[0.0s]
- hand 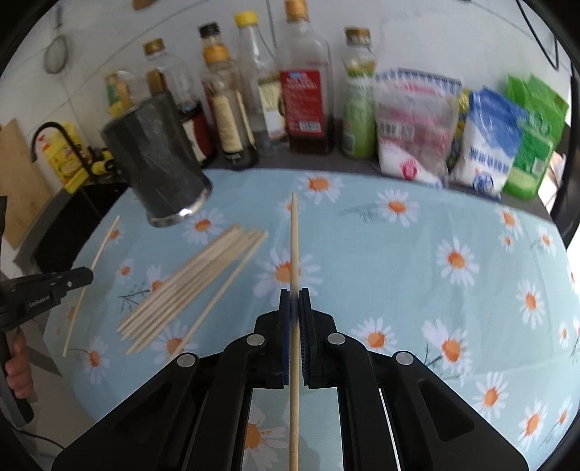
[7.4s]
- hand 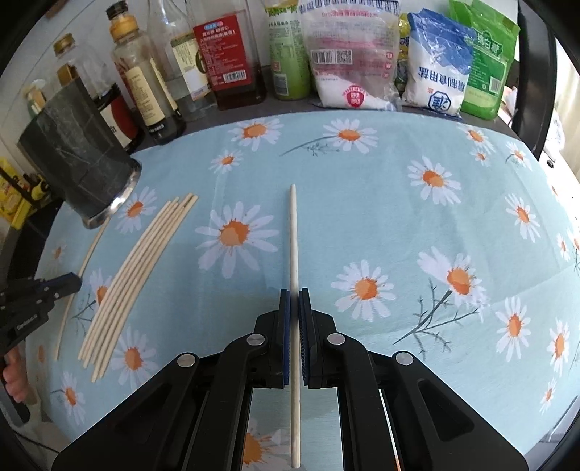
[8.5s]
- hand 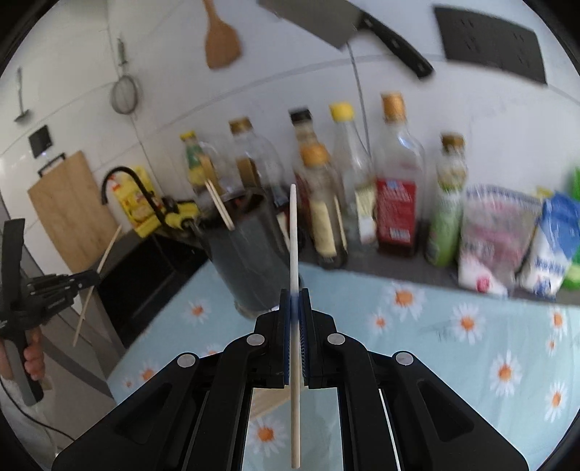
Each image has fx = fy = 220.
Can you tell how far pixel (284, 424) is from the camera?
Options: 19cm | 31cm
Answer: 19cm
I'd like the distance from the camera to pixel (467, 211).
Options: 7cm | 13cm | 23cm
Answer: 23cm
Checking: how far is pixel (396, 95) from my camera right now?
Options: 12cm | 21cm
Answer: 21cm
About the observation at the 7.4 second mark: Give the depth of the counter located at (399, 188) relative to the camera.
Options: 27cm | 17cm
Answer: 17cm
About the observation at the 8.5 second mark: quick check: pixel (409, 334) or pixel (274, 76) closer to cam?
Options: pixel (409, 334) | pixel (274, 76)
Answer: pixel (409, 334)
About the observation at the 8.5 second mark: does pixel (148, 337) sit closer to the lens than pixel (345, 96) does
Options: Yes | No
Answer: No
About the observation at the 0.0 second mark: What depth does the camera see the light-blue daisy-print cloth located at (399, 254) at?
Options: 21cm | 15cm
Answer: 21cm
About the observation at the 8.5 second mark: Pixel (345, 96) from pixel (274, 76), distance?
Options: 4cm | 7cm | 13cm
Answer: 13cm
